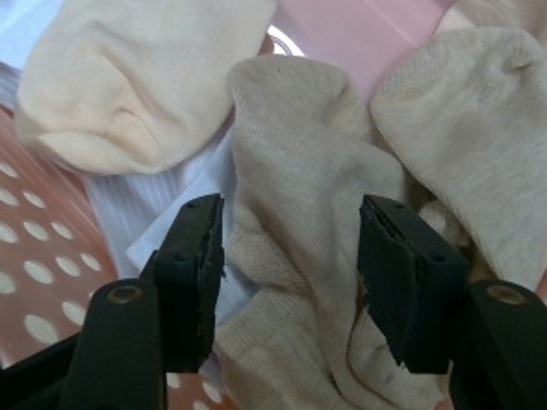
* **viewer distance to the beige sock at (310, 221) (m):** 0.11
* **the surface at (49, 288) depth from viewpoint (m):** 0.10
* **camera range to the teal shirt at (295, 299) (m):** not in frame
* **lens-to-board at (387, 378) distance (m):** board not found
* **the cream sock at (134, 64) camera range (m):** 0.14
